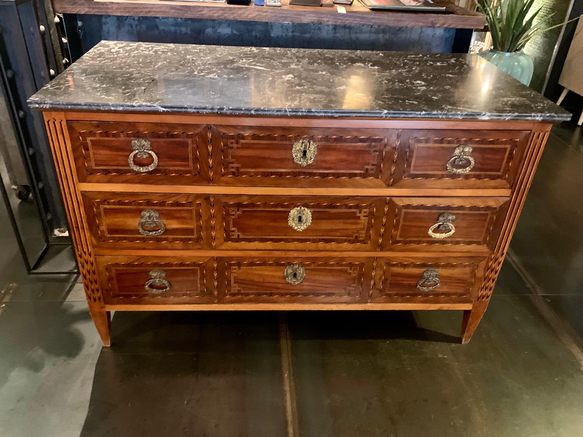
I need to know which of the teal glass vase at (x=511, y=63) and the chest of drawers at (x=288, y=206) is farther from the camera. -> The teal glass vase
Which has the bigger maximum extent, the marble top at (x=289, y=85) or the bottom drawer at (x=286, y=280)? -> The marble top
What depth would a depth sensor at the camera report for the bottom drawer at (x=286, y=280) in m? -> 1.83 m
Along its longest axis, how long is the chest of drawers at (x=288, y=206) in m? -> 1.13 m
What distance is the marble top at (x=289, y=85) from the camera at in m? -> 1.68 m
